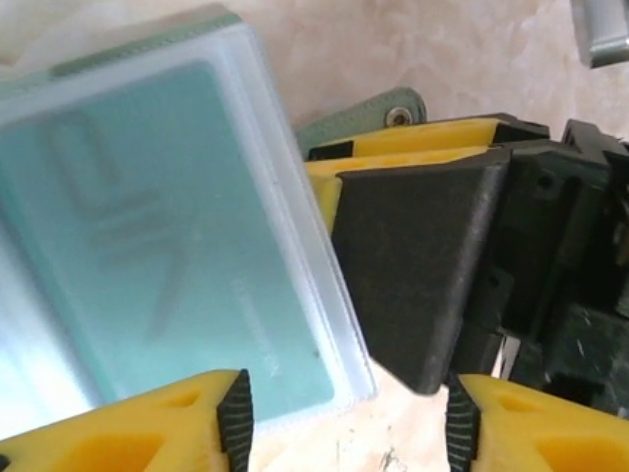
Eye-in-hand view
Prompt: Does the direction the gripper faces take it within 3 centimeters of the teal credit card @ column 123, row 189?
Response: No.

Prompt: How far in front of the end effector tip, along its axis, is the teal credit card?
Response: ~2.8 centimeters.

